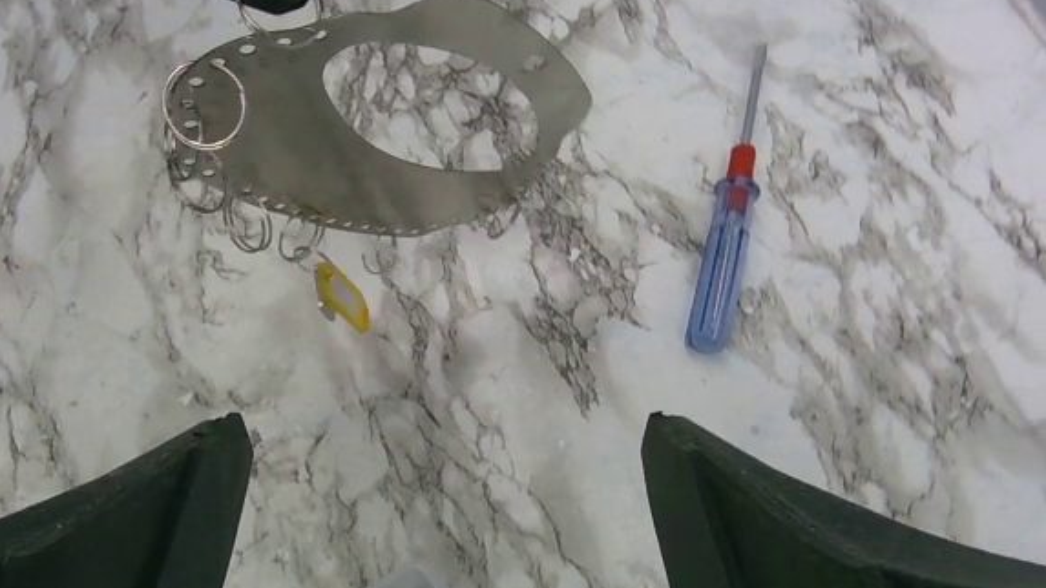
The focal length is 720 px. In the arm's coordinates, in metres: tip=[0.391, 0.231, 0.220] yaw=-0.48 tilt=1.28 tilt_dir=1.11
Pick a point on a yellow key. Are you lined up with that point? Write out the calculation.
Yellow key: at (338, 293)
Going straight down, the gripper lands at: (490, 559)
Error right in the image: about -0.081 m
Error up in the image: about 0.144 m
Image right, in the arm's axes = (cos(yaw), sin(yaw)) = (cos(-0.48), sin(-0.48)) = (0.887, -0.462)
Image up, in the arm's axes = (-sin(yaw), cos(yaw)) = (0.462, 0.887)
Move = error right * image right + error up * image up = -0.081 * (0.887, -0.462) + 0.144 * (0.462, 0.887) = (-0.005, 0.165) m
New position = tip + move = (0.391, 0.231) + (-0.005, 0.165) = (0.386, 0.396) m
Length of the move = sqrt((-0.005)^2 + 0.165^2) = 0.165 m
Lined up (within 0.02 m)? 0.165 >= 0.02, so no
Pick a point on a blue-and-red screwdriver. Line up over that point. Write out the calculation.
Blue-and-red screwdriver: at (721, 258)
Going straight down, the gripper lands at: (490, 559)
Error right in the image: about 0.124 m
Error up in the image: about 0.143 m
Image right, in the arm's axes = (cos(yaw), sin(yaw)) = (cos(-0.48), sin(-0.48)) = (0.887, -0.462)
Image up, in the arm's axes = (-sin(yaw), cos(yaw)) = (0.462, 0.887)
Move = error right * image right + error up * image up = 0.124 * (0.887, -0.462) + 0.143 * (0.462, 0.887) = (0.176, 0.070) m
New position = tip + move = (0.391, 0.231) + (0.176, 0.070) = (0.567, 0.301) m
Length of the move = sqrt(0.176^2 + 0.070^2) = 0.189 m
Lined up before the move (within 0.02 m)? 0.189 >= 0.02, so no
